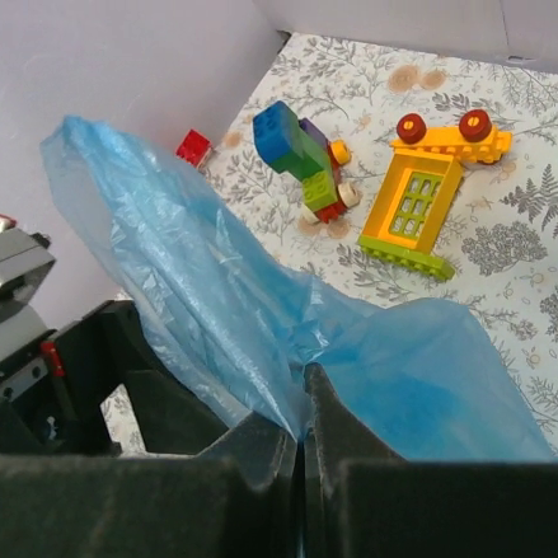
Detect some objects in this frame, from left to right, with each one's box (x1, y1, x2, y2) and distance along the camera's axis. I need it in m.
- red toy block: [177, 130, 211, 169], 0.697 m
- blue toy block: [253, 102, 303, 173], 0.483 m
- blue toy block: [299, 118, 329, 150], 0.554 m
- green toy block: [301, 169, 338, 212], 0.533 m
- green toy block: [301, 131, 332, 179], 0.530 m
- red toy block: [315, 201, 347, 224], 0.553 m
- green toy block: [358, 235, 455, 281], 0.459 m
- orange toy car base: [358, 109, 512, 280], 0.517 m
- yellow toy block frame: [362, 150, 463, 254], 0.513 m

